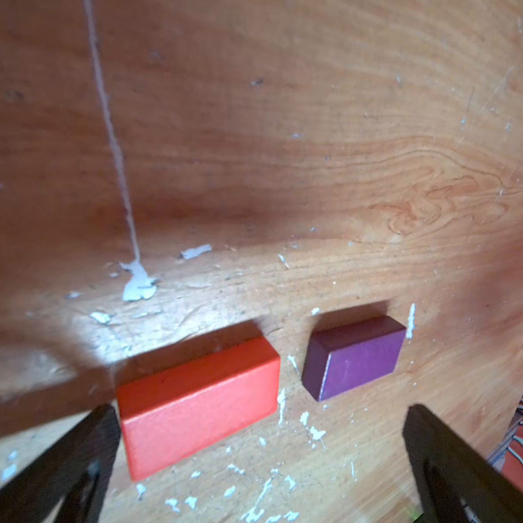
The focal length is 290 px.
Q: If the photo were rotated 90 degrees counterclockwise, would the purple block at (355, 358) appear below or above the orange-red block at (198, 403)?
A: above
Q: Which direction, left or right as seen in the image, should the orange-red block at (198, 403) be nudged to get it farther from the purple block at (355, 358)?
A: left
